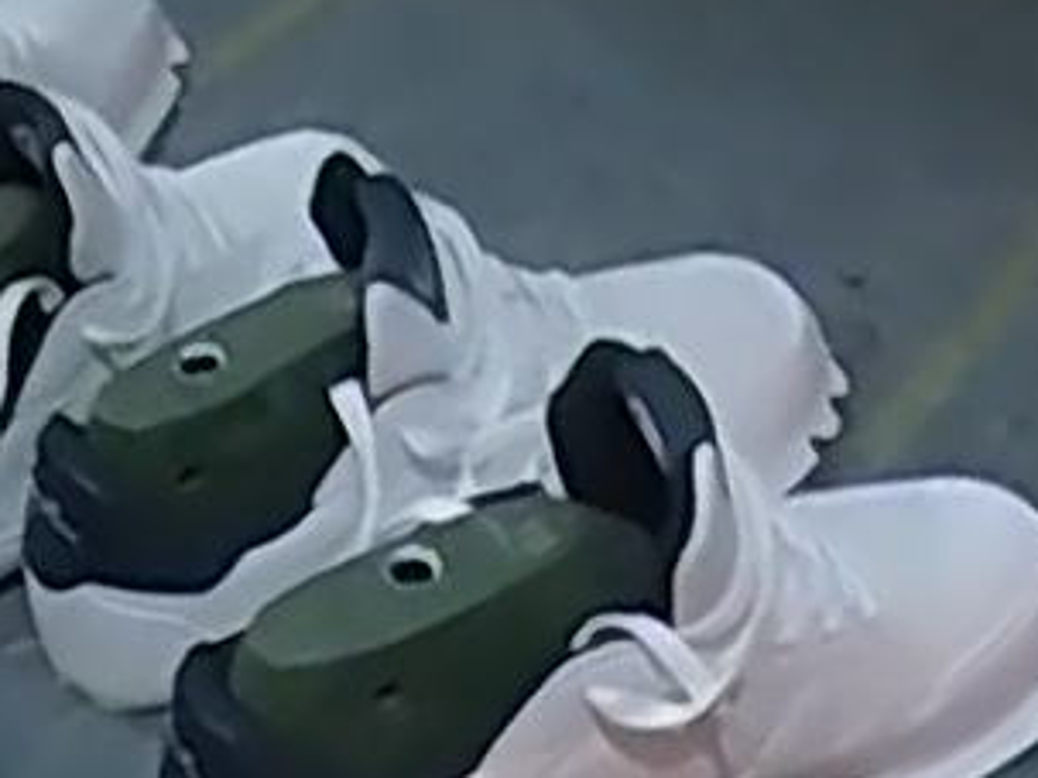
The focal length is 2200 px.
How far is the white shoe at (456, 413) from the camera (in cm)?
67.7
